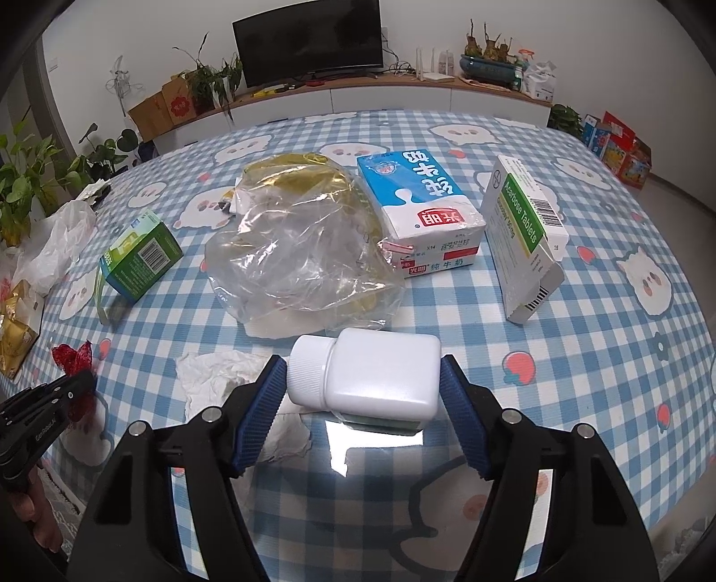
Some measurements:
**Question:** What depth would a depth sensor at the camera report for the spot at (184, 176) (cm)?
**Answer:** 34

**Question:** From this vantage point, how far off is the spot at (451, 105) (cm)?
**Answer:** 106

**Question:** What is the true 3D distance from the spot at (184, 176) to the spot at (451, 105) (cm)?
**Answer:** 124

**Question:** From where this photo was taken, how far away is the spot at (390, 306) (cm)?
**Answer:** 16

